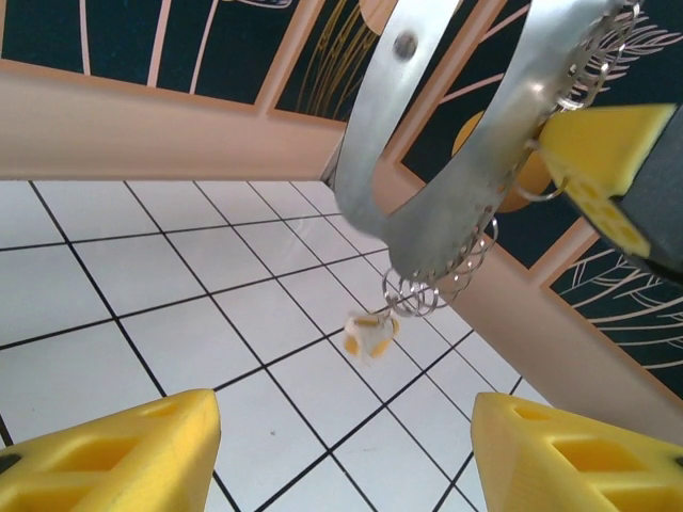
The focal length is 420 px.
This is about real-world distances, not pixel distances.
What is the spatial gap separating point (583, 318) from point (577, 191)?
596mm

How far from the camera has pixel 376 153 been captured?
14.2 centimetres

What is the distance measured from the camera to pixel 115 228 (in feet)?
1.484

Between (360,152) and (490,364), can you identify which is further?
(490,364)

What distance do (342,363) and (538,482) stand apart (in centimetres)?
41.8

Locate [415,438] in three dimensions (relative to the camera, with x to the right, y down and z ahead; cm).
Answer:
(8.0, 19.0, 44.2)

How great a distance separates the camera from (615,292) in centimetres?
64.4

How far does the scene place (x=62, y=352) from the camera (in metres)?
0.324

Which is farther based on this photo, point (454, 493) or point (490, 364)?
point (490, 364)

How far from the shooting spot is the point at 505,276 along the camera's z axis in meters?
0.732

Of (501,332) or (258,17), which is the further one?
(501,332)

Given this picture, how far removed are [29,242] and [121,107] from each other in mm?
194

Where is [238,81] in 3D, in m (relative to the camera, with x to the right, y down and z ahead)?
(-0.138, -0.242, 0.576)

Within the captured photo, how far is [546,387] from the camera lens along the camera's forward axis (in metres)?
0.711

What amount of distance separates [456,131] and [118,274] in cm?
59.5

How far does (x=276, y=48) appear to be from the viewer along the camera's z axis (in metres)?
0.581

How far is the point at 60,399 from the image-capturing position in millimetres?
298

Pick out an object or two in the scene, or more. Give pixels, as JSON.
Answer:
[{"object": "key", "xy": [368, 335]}]
